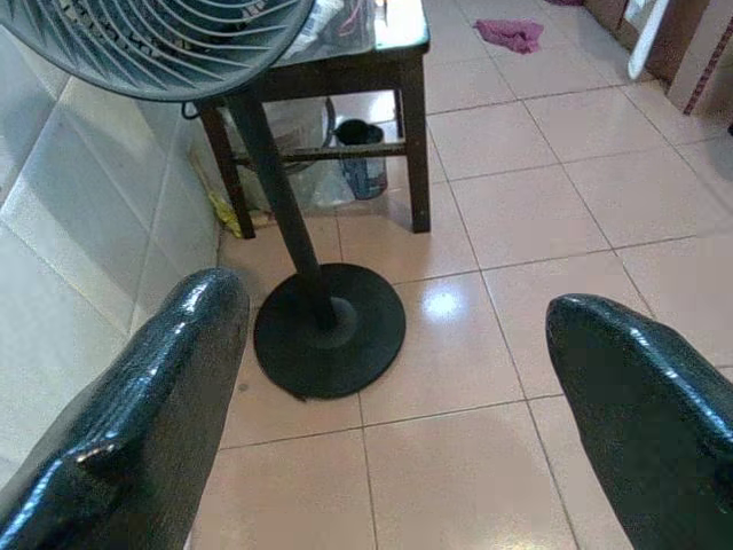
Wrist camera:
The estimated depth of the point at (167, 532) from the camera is 0.068 m.
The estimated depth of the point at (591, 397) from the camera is 0.087 m.
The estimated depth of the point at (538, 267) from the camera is 0.942 m.
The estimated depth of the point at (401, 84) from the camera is 0.732 m.
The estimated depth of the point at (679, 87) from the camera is 1.173 m.
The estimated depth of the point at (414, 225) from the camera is 1.003 m.
